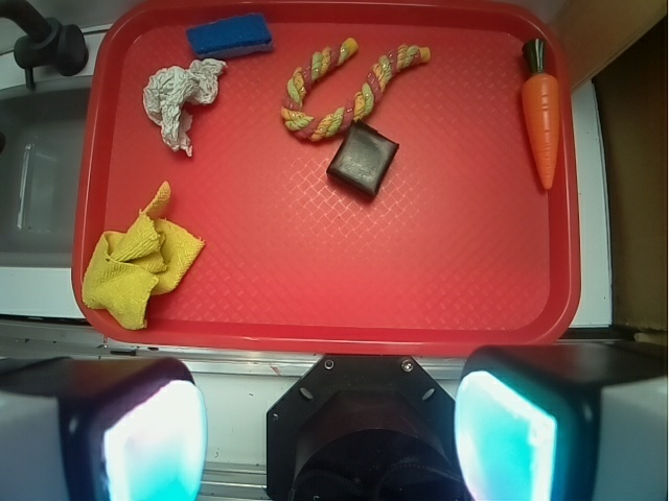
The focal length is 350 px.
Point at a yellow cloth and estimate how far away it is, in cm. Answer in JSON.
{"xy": [137, 266], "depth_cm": 25.8}
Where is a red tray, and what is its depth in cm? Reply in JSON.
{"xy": [419, 272], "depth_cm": 28.0}
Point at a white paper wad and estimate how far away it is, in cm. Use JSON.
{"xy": [179, 92], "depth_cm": 27.0}
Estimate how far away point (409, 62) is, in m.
0.283
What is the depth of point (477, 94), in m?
0.288
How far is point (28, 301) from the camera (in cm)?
30.4
